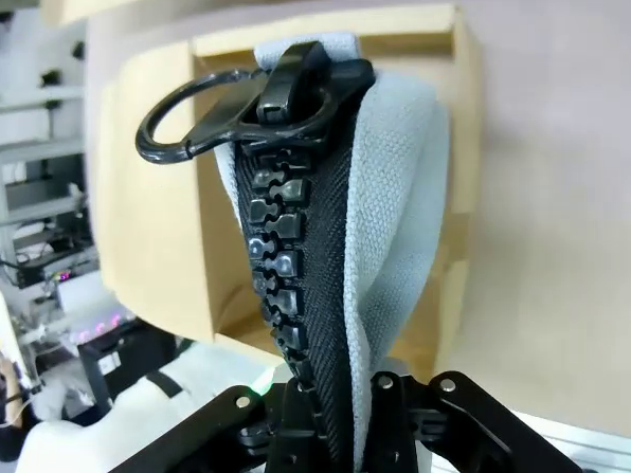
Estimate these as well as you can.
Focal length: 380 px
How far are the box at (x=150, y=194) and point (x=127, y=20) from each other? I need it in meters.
0.267 m
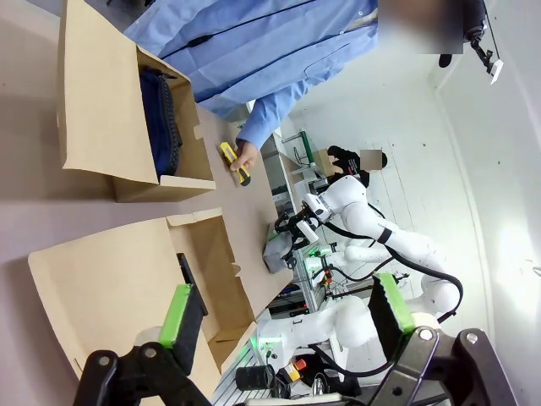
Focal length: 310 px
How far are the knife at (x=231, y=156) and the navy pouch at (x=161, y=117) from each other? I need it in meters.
0.446 m
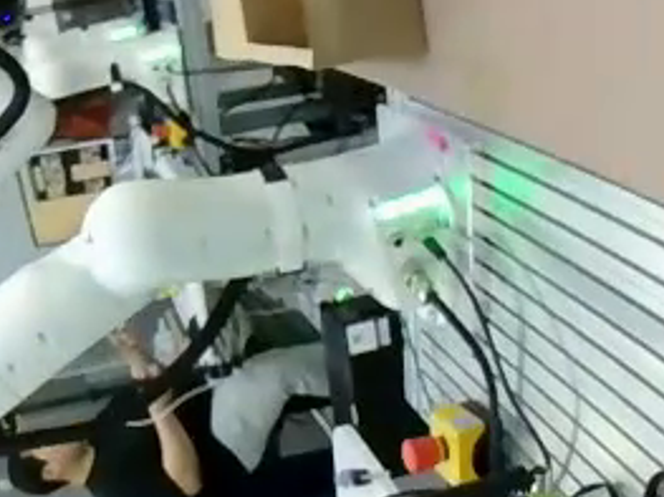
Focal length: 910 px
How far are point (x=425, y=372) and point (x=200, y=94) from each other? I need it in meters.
1.466 m
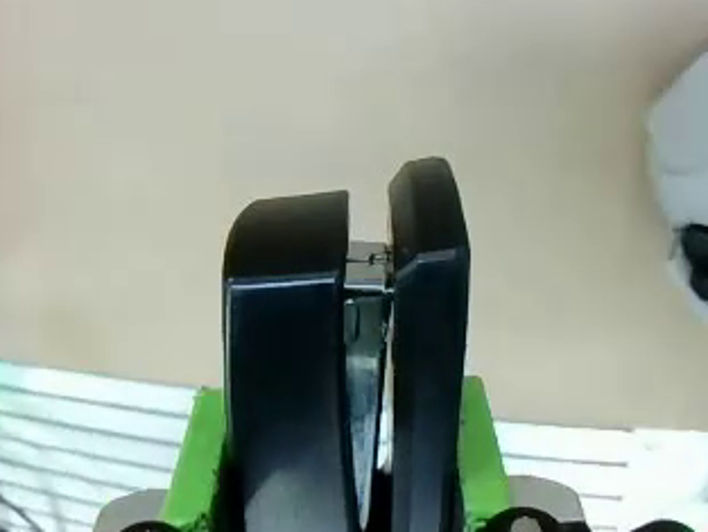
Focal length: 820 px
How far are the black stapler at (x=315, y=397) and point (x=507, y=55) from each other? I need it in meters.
0.214 m
